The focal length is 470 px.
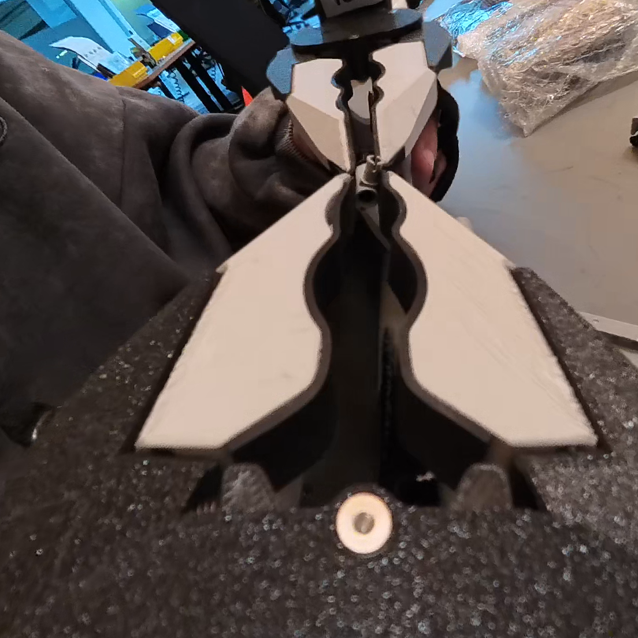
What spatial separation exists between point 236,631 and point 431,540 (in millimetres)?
21

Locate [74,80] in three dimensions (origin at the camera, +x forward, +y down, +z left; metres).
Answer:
(0.362, -0.192, 0.192)

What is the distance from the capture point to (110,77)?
3423 millimetres

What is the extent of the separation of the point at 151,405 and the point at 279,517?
28 millimetres

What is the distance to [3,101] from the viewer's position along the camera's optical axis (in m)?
0.29

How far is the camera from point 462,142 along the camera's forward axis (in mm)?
360

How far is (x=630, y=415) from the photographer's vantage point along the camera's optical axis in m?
0.07

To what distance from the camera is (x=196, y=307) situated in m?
0.09

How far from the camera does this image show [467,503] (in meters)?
0.06

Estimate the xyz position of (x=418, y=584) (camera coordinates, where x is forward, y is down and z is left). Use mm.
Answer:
(52, 26, -11)

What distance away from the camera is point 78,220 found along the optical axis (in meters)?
0.30

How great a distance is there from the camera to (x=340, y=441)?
0.23 metres

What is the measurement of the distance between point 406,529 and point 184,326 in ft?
0.17

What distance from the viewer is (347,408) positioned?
23.9cm

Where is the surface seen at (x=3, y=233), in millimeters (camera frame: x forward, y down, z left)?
(285, -54, 178)
